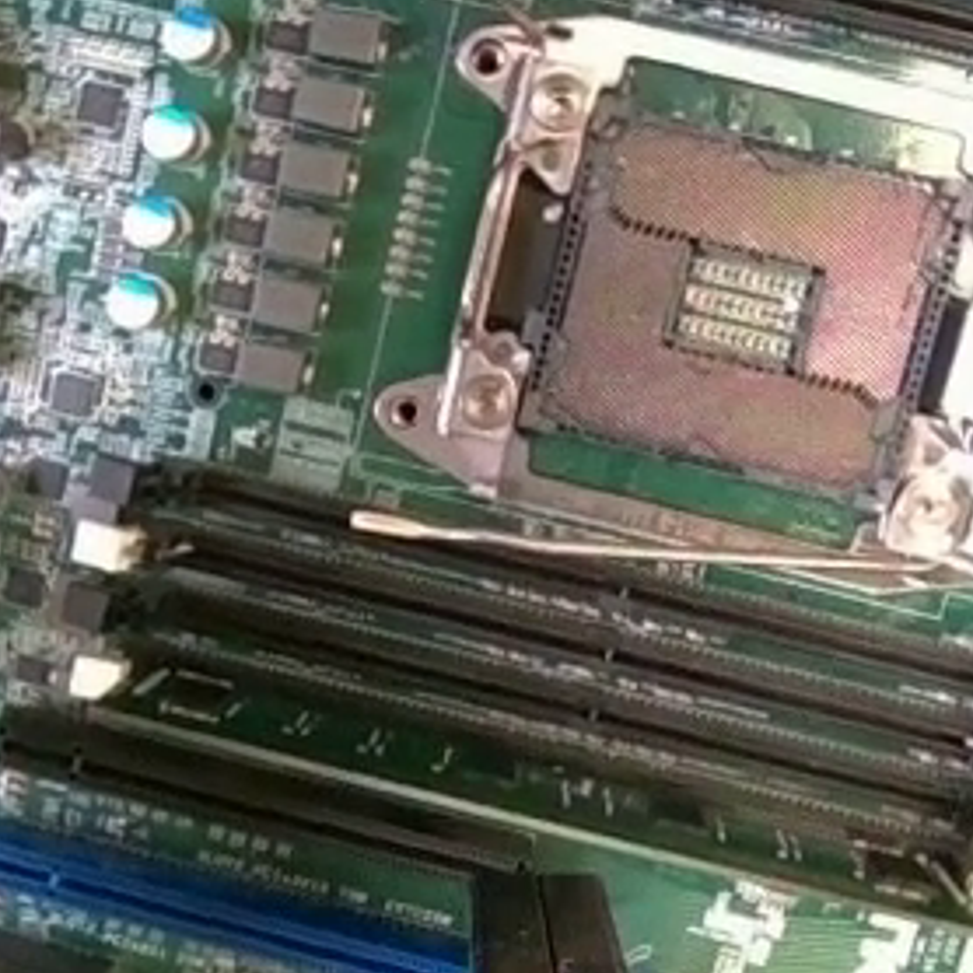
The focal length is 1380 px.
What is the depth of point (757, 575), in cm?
21.8
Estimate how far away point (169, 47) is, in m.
0.21
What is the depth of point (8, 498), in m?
0.23
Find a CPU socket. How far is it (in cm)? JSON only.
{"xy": [771, 267], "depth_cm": 21.1}
